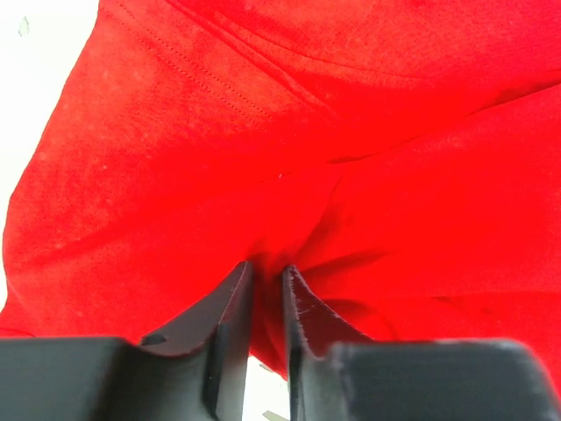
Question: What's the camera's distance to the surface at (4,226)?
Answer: 0.189 metres.

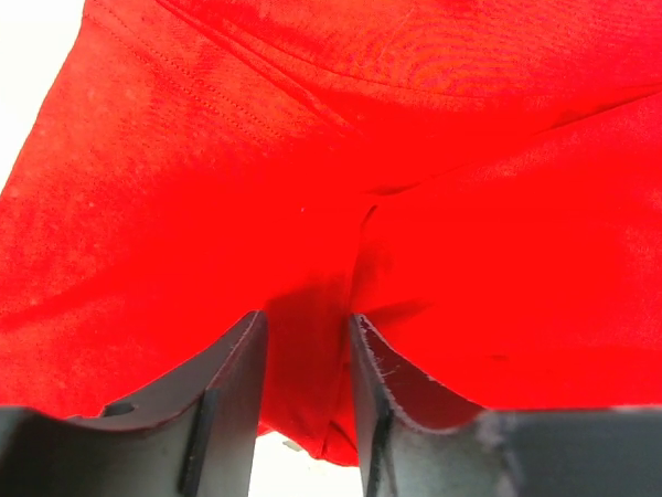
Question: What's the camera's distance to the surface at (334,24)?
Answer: 0.158 metres.

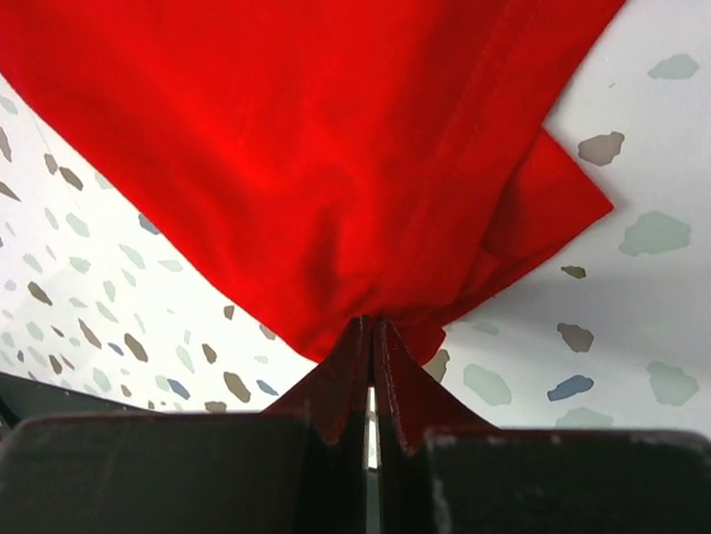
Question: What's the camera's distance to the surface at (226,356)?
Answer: 0.236 metres.

